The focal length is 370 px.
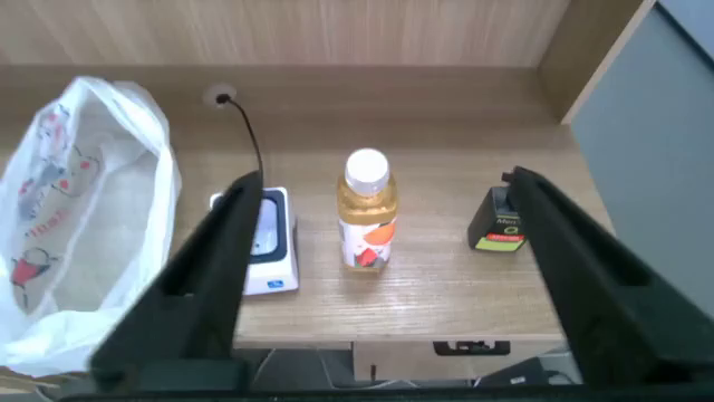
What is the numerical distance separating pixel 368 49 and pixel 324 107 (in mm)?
139

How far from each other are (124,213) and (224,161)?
0.504 ft

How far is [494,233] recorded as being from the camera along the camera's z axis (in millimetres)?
454

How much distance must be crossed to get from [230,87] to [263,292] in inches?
15.19

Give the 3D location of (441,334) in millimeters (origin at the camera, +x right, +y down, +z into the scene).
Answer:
(103, 166, 442)

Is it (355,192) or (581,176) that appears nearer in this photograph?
(355,192)

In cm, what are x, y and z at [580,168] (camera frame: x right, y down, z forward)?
(35.8, -4.9, 57.9)

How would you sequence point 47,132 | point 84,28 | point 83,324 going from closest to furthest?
1. point 83,324
2. point 47,132
3. point 84,28

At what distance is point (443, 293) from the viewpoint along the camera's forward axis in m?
0.467

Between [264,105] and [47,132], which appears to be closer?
[47,132]

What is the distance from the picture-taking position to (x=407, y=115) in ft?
2.053

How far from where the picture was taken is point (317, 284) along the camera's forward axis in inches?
18.33

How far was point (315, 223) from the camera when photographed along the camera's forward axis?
511 mm

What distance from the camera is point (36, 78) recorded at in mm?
608

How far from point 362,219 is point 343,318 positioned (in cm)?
15.5

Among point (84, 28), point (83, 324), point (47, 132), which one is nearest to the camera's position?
point (83, 324)

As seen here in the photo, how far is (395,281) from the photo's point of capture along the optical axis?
472mm

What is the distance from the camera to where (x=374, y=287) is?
0.466 metres

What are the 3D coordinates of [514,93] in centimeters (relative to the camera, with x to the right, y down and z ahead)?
(29.0, -19.3, 66.6)

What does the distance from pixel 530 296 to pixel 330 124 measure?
1.287ft

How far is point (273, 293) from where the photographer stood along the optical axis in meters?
0.456

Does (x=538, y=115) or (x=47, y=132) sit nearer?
(x=47, y=132)

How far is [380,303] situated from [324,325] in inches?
2.97
